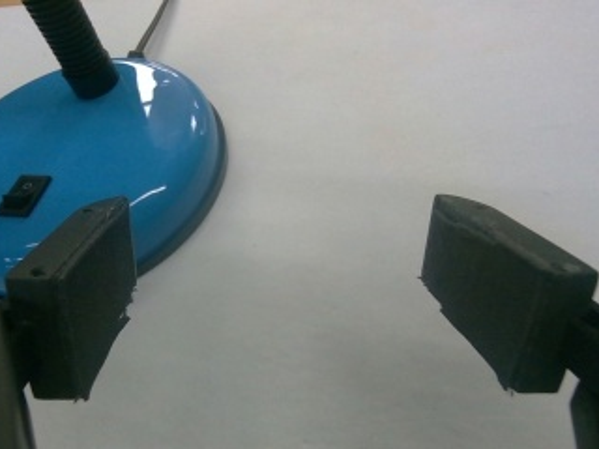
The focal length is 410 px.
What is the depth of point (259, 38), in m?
0.26
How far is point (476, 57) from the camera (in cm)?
21.3
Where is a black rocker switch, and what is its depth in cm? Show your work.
Pixel: (23, 195)
Edges: (10, 215), (34, 175)
Span in the image = sqrt((34 - 10)^2 + (215 - 175)^2) = 47 px
Physical span: about 1.9 cm
Distance = focal length * physical span / span in the image = 410 * 1.9 / 47 = 16.6 cm
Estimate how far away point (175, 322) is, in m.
0.15
